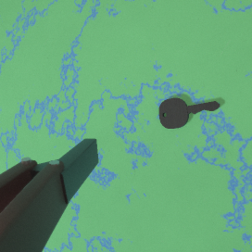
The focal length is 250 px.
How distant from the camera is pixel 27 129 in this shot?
343 mm

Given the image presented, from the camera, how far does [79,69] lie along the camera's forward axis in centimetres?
28.8

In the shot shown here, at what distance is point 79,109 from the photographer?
0.29m

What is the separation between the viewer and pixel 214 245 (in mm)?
204

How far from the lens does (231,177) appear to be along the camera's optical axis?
19.6 cm

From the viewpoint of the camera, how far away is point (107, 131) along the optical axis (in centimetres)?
26.5

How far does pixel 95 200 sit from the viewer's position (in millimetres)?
276

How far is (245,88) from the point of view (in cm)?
19.0

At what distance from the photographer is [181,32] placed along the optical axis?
0.723ft

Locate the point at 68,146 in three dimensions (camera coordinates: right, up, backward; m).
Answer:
(-0.069, -0.024, -0.297)
